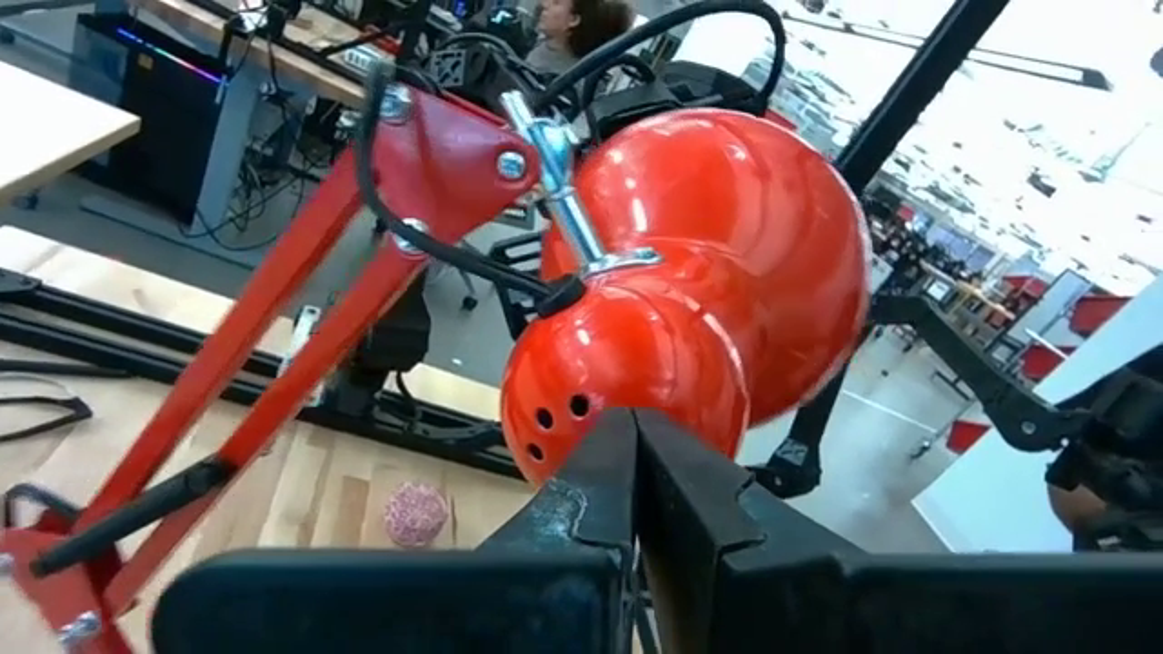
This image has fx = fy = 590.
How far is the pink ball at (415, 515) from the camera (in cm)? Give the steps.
Actual size ≈ 6.0 cm
Edge pixels: (389, 498), (438, 530)
Apparent size = √((438 - 389)² + (530 - 498)²) = 59 px
Distance = focal length · actual size / apparent size = 590 · 6.0 / 59 = 60.0 cm
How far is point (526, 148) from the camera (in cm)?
17.4
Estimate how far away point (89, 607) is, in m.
0.229
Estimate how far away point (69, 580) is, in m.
0.226
